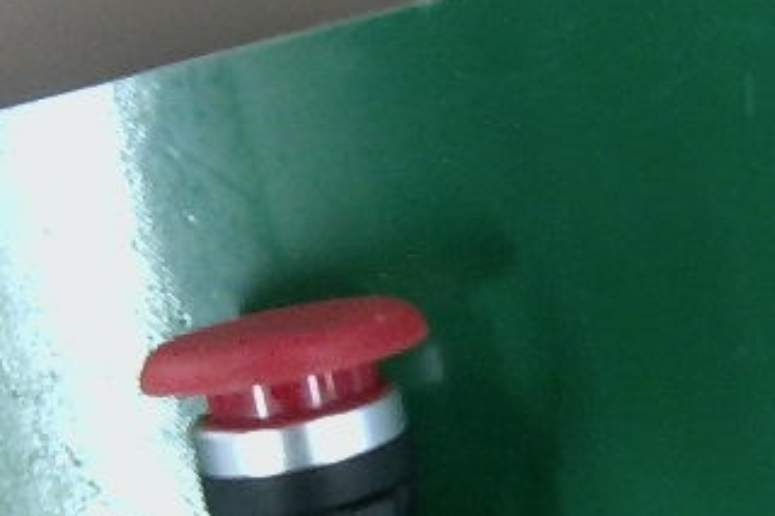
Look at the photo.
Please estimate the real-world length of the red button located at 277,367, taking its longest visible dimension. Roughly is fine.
4 cm
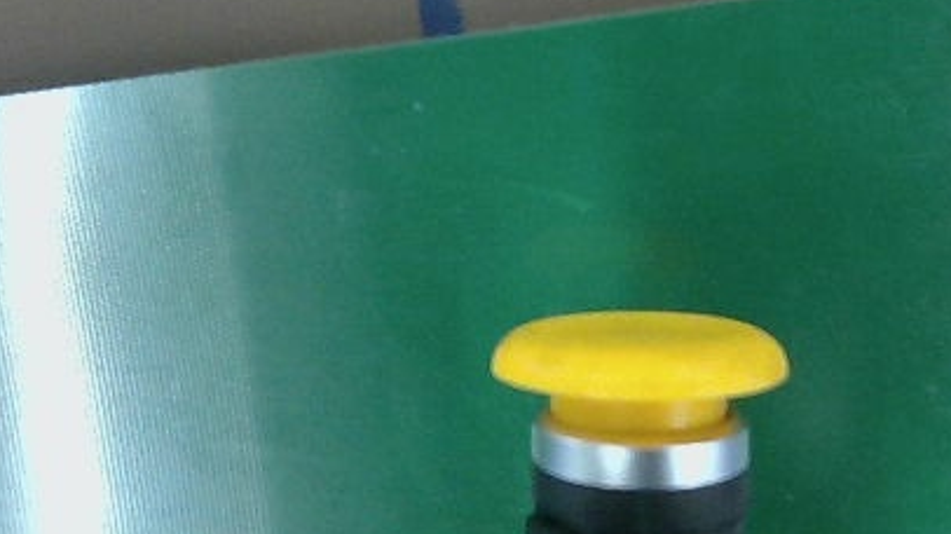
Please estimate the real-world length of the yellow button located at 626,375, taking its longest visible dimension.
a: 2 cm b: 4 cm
b
